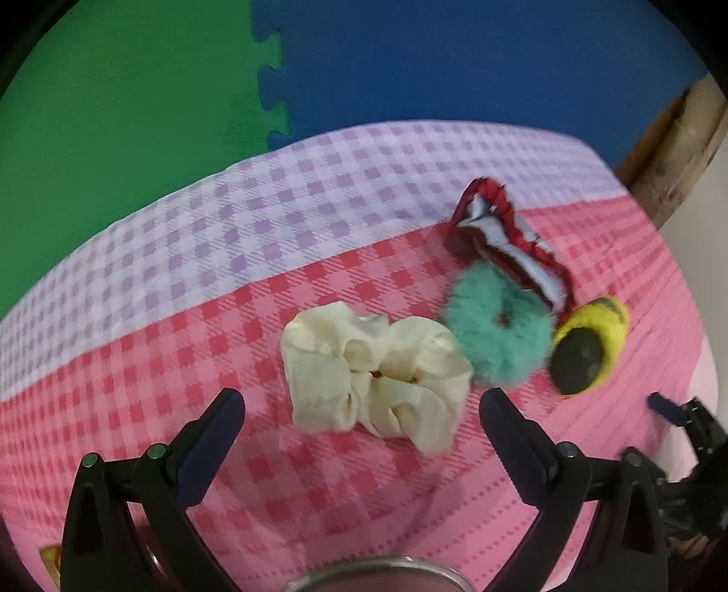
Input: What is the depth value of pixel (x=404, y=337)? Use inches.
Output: 5.6in
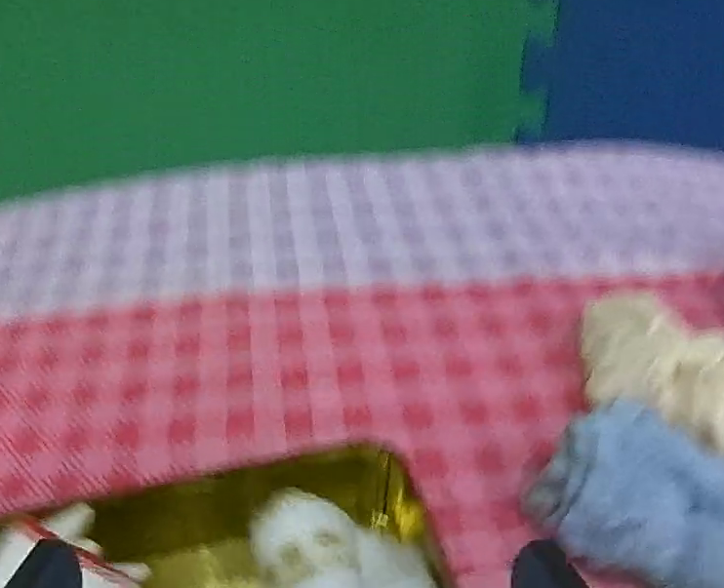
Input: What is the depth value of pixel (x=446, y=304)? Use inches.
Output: 12.4in
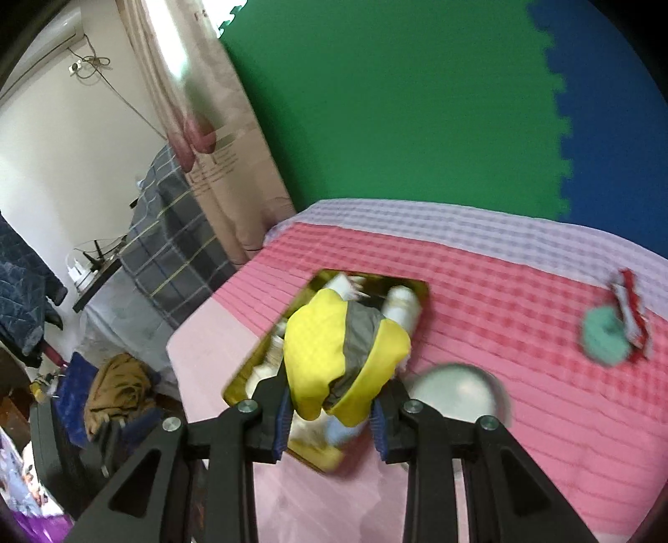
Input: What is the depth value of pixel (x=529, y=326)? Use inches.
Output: 9.3in
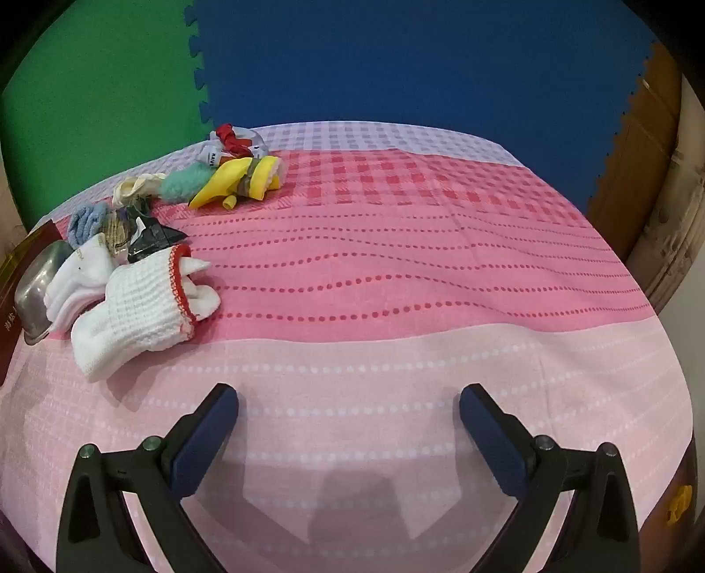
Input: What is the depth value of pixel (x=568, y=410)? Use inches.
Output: 3.6in
